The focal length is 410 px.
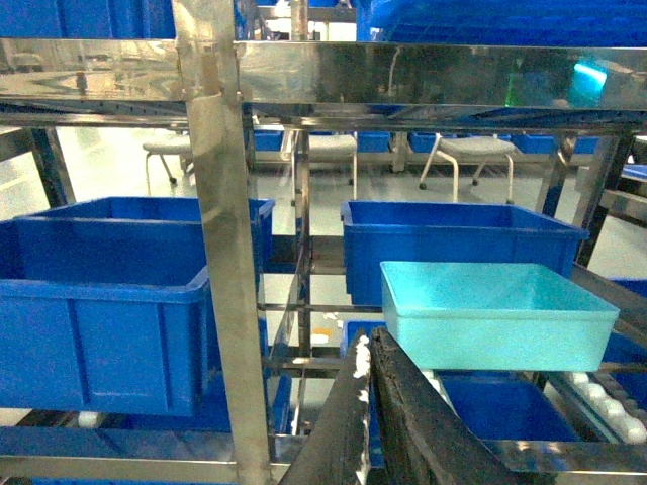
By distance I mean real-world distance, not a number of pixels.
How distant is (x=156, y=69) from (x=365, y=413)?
265 mm

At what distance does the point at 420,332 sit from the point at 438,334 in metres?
0.026

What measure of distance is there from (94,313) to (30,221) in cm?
47.0

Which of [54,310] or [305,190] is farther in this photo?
[305,190]

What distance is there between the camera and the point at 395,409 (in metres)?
0.078

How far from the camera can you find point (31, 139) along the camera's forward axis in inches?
39.97

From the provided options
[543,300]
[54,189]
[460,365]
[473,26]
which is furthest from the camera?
[54,189]

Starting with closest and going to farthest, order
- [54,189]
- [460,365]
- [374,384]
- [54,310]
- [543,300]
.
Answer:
1. [374,384]
2. [54,310]
3. [460,365]
4. [543,300]
5. [54,189]

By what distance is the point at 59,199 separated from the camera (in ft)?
3.487

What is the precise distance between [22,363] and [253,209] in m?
0.361

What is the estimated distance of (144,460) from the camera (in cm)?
43.9

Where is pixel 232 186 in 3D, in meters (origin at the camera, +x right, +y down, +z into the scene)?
(-0.072, -0.047, 0.294)

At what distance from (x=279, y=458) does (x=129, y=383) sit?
0.193m

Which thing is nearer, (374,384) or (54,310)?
(374,384)

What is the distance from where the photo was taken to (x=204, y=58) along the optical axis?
256 mm

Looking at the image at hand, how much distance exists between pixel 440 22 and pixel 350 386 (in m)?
0.260

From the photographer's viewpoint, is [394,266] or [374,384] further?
[394,266]

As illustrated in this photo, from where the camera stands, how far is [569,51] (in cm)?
26.5

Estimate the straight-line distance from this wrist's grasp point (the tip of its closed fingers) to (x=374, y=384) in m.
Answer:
0.010

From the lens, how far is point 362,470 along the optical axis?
0.204 feet

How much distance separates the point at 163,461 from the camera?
0.439 meters

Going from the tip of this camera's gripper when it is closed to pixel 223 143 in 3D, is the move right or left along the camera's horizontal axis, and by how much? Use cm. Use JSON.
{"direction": "left", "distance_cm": 8.3}

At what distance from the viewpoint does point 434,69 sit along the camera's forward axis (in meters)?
0.267

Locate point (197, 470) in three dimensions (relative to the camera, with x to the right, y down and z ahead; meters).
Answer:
(-0.146, 0.239, 0.441)

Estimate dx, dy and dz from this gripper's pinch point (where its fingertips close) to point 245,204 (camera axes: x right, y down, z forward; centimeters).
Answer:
(-7.3, -5.7, 20.1)

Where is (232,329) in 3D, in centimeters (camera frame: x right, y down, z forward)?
(-8.7, 6.8, 35.3)

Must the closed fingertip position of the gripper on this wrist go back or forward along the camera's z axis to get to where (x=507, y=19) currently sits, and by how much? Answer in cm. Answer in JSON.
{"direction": "forward", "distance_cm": 15.8}
